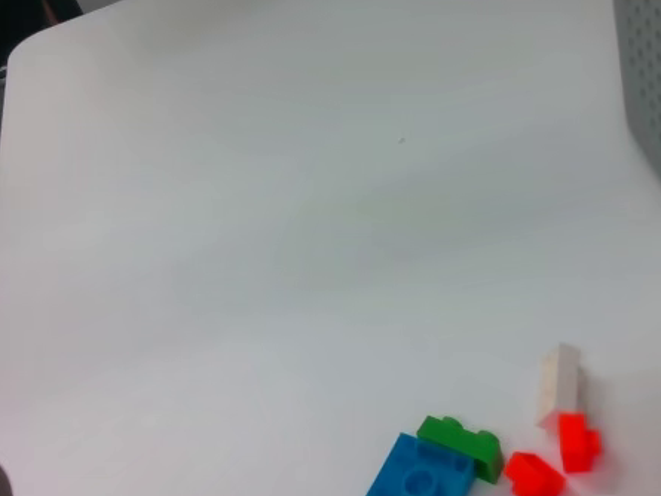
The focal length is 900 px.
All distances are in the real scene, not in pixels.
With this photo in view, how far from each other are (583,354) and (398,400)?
78mm

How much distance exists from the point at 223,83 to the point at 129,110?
67 millimetres

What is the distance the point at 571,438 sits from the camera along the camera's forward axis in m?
0.328

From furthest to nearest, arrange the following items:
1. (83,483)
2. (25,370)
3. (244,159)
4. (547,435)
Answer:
1. (244,159)
2. (25,370)
3. (83,483)
4. (547,435)

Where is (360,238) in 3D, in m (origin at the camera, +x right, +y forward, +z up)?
(0.015, 0.455, 0.005)

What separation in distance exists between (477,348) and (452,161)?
0.415 feet

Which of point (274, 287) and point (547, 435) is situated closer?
point (547, 435)

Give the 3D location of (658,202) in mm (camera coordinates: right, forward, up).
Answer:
(150, 410, 21)

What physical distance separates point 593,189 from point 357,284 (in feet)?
0.400

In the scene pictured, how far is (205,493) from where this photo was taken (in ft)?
1.235

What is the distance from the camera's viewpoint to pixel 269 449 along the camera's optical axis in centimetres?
38.2

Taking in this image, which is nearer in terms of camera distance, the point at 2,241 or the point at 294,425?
the point at 294,425

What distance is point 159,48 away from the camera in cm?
65.6

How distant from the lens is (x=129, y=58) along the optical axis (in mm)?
659

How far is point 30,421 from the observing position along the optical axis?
0.436m

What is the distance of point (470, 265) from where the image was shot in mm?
419

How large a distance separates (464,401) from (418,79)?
234mm

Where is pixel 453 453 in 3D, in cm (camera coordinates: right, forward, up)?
(4.7, 34.0, -7.8)

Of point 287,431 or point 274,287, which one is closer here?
point 287,431

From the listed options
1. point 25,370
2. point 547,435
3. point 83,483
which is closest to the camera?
point 547,435

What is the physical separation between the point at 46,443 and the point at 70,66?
1.133 feet

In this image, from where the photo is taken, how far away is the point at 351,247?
45.2cm

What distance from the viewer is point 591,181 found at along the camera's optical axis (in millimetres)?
432
